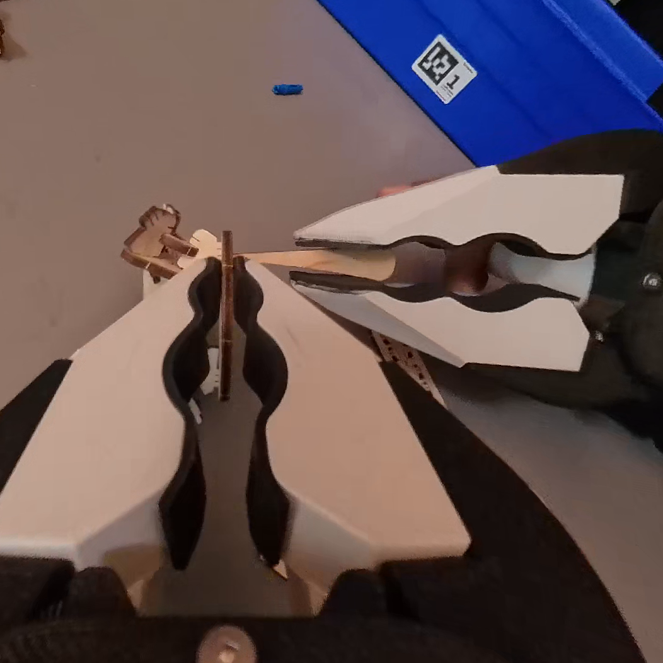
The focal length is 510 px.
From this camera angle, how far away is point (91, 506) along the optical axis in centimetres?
6.5

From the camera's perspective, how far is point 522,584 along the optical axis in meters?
0.067

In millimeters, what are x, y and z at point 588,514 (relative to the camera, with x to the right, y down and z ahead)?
(127, 94, 300)

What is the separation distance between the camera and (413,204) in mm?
165

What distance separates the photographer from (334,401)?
88 mm

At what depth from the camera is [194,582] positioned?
153 millimetres

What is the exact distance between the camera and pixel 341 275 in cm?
17.3

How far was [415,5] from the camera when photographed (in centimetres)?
37.6

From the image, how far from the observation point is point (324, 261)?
16.9 cm

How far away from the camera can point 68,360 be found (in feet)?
0.286

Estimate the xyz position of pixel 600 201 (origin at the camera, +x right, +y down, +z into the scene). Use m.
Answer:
(0.080, -0.042, 0.177)

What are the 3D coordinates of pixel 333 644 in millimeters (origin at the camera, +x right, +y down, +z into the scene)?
(-1, 31, 54)
